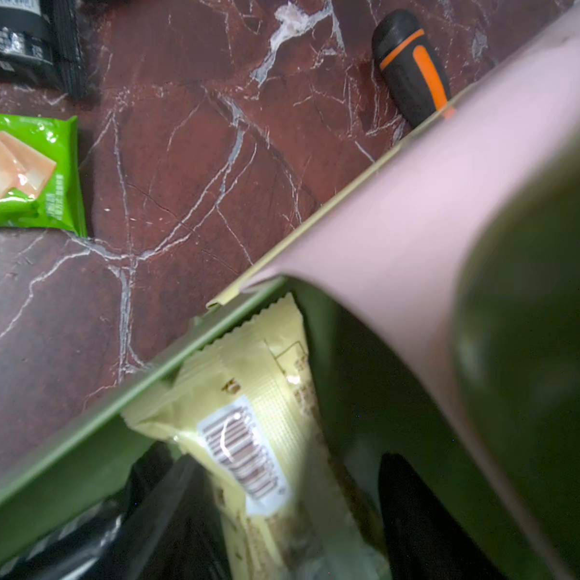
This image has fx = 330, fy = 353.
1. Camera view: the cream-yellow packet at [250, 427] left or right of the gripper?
Left
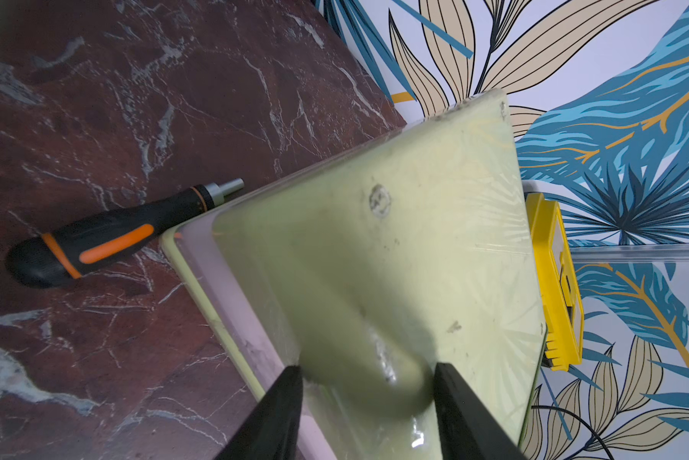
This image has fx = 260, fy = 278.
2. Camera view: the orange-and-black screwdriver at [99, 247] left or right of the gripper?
Left
